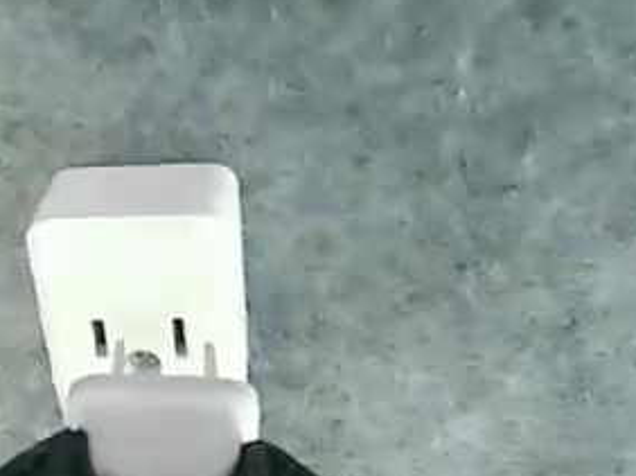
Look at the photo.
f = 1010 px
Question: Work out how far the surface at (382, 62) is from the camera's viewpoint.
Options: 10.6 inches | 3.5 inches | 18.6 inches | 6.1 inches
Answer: 6.1 inches

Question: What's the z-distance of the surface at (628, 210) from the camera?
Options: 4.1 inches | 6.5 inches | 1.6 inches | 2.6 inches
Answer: 6.5 inches

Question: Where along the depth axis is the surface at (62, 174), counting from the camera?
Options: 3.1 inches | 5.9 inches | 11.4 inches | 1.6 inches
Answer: 5.9 inches

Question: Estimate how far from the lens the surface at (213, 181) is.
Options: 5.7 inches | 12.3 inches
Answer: 5.7 inches

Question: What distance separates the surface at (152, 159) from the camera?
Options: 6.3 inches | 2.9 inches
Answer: 6.3 inches

